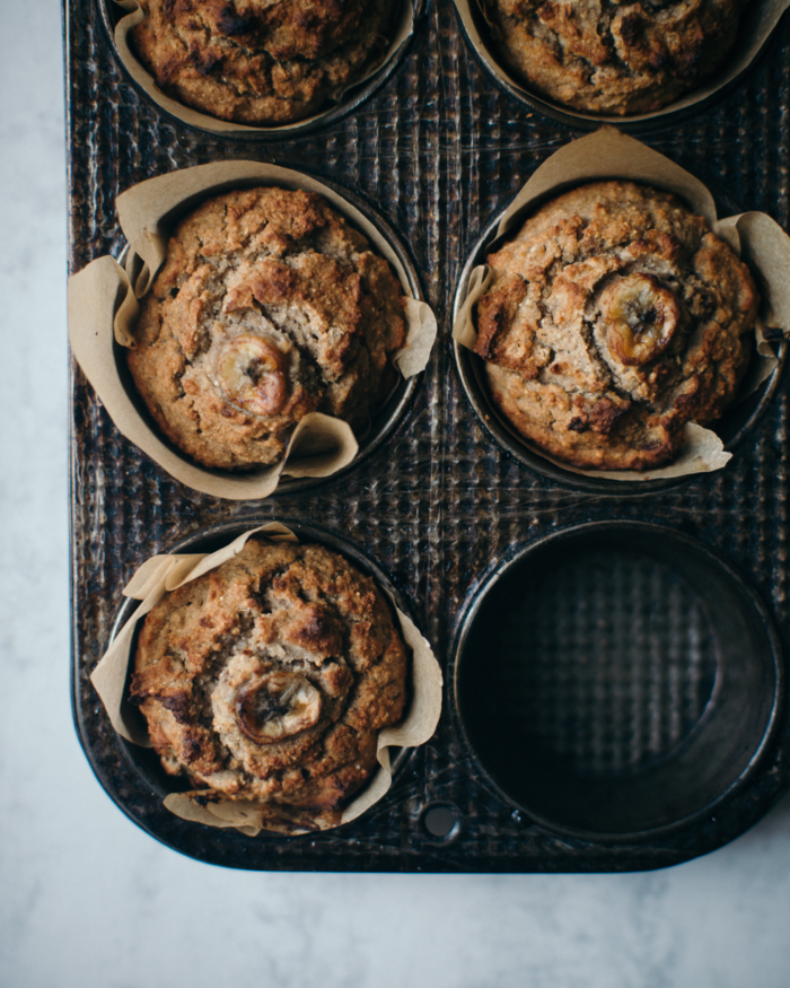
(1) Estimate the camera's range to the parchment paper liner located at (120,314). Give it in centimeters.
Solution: 15.9 centimetres
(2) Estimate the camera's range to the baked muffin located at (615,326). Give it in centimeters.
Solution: 15.5 centimetres
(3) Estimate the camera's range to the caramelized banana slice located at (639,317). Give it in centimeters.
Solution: 15.6 centimetres
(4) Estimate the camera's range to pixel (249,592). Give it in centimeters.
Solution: 16.4 centimetres
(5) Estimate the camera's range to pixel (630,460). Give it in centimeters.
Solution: 16.7 centimetres
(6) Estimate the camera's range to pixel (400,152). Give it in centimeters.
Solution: 16.7 centimetres
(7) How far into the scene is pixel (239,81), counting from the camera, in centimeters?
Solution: 16.1 centimetres
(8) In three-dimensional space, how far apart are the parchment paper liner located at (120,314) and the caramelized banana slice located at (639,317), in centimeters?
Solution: 10.9 centimetres
